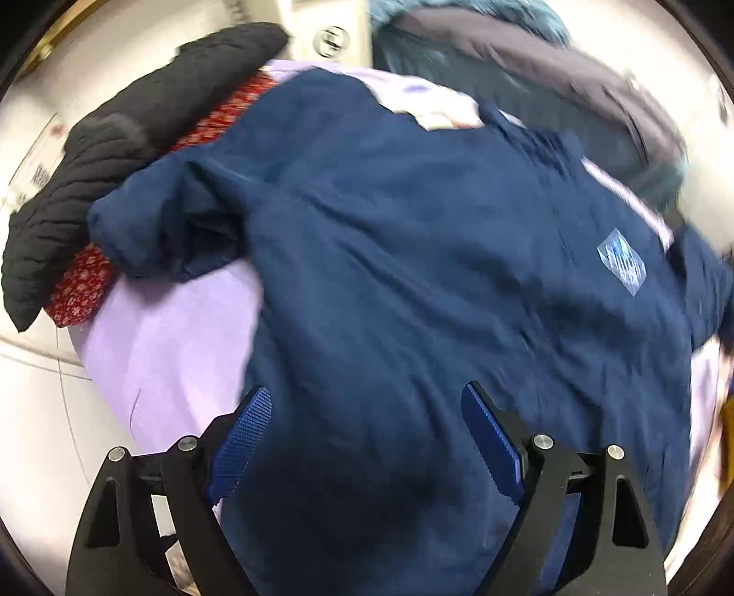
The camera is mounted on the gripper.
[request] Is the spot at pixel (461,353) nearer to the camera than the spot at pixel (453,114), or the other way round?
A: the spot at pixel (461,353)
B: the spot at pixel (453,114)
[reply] A
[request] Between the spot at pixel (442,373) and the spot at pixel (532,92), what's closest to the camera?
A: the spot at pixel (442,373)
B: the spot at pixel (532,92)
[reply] A
